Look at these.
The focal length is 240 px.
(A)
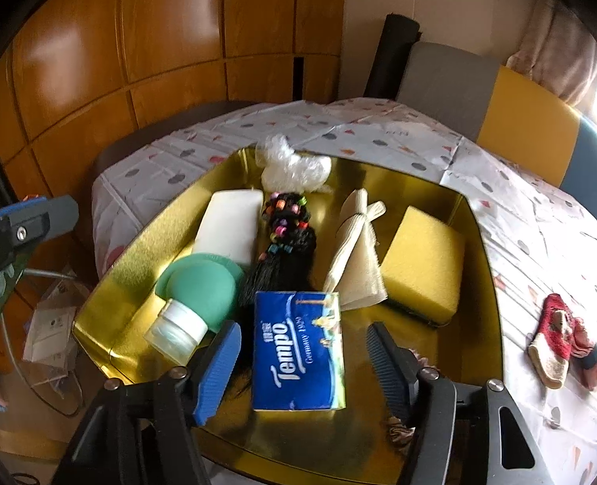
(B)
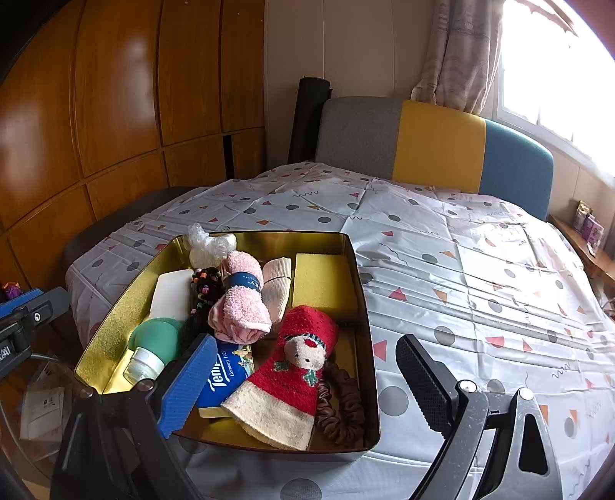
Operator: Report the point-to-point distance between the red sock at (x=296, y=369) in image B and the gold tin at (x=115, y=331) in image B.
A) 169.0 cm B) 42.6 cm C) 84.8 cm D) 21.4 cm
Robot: D
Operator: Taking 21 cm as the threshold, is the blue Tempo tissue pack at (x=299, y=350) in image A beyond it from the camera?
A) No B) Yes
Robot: A
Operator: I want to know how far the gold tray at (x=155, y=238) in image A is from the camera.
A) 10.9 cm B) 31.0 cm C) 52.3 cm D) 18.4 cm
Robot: D
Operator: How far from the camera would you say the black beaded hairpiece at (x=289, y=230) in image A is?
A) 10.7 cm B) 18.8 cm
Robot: B
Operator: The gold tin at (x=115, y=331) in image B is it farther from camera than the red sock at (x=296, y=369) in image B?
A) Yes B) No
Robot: A
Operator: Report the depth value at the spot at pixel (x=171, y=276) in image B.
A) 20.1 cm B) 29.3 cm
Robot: B
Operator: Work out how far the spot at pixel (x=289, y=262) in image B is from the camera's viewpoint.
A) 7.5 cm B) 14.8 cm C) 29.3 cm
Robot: C
